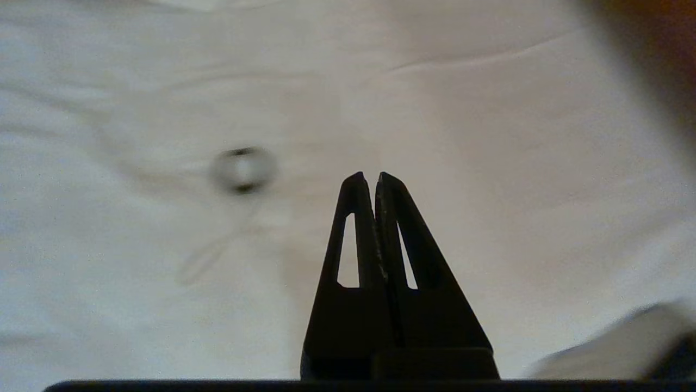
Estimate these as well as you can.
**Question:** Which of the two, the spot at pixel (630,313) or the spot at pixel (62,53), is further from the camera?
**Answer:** The spot at pixel (62,53).

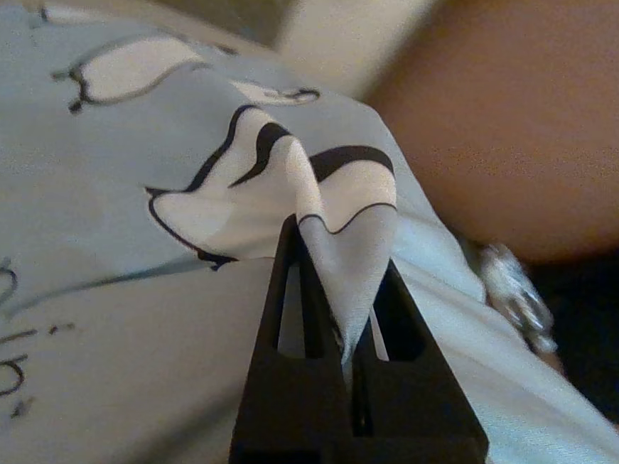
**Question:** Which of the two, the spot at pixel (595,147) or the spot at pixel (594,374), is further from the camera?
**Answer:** The spot at pixel (594,374).

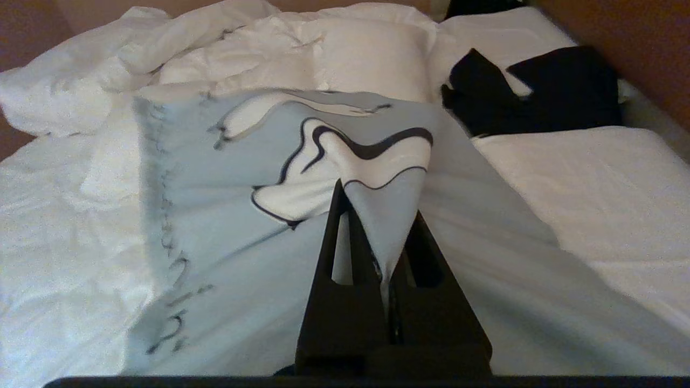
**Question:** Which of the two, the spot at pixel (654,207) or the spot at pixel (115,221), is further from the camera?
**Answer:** The spot at pixel (115,221).

